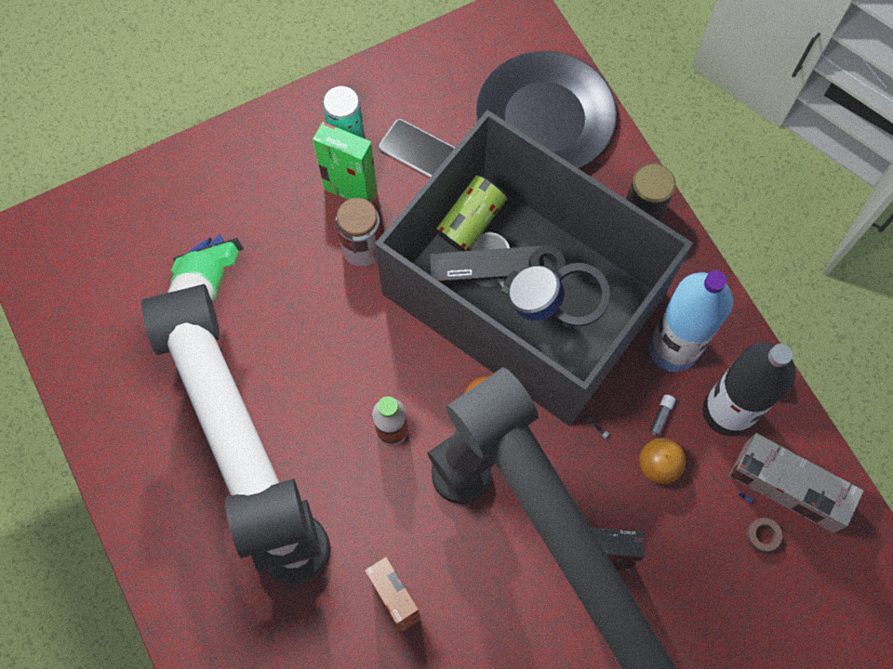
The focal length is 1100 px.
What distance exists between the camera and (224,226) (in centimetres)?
197.1

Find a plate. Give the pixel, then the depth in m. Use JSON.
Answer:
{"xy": [553, 103], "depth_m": 2.052}

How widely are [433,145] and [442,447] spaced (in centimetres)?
62.4

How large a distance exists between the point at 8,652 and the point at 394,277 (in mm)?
1507

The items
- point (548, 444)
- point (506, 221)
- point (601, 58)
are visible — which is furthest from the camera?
point (601, 58)

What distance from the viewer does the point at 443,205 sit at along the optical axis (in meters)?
1.887

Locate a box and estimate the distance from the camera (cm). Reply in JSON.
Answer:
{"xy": [796, 483], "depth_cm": 174.9}

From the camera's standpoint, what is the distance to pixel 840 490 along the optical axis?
174.6 cm

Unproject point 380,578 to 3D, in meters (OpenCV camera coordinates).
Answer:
(-0.095, 0.356, 1.595)

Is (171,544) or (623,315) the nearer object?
(171,544)

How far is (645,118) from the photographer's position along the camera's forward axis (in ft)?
10.104

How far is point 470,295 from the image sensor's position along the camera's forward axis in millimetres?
1925

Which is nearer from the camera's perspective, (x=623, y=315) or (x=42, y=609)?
(x=623, y=315)

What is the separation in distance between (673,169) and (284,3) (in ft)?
4.033

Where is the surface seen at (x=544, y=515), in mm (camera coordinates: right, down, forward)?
(115, 213, 1287)

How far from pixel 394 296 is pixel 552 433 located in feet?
1.169

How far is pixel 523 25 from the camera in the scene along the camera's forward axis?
2.113 meters

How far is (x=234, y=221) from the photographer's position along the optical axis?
1974mm

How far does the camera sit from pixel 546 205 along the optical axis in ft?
6.330
